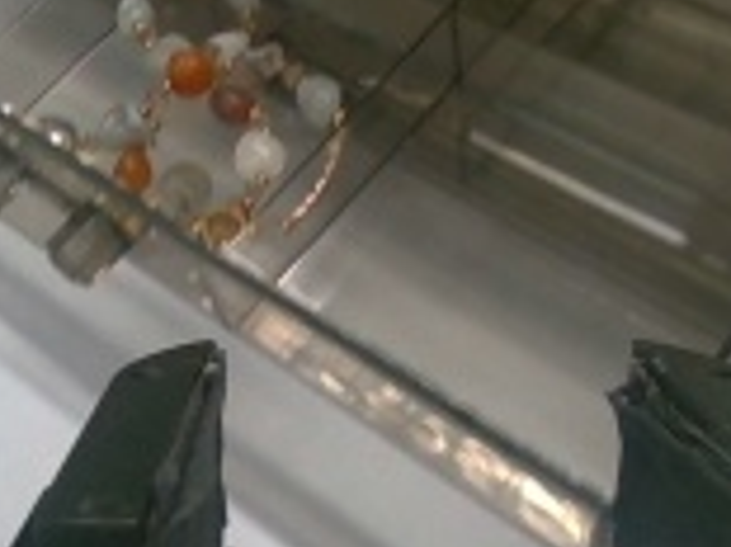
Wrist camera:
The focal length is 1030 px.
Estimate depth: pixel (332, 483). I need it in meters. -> 0.194 meters
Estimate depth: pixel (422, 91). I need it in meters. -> 0.210 meters
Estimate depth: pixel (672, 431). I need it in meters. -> 0.089 meters
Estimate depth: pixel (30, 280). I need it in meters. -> 0.231 meters
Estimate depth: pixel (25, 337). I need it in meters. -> 0.222 meters
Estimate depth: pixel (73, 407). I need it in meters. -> 0.211 meters
